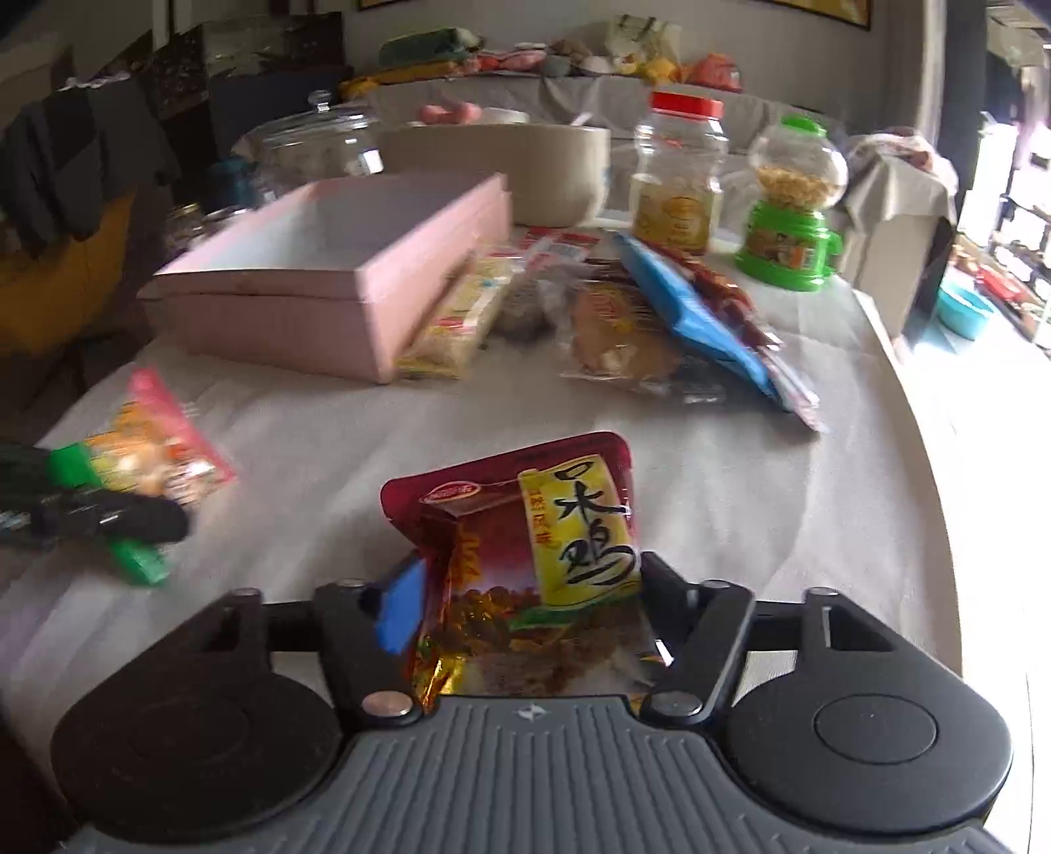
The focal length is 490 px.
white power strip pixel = No white power strip in this image.
the yellow label seen at (539,546) grasp width = 2.8 centimeters.
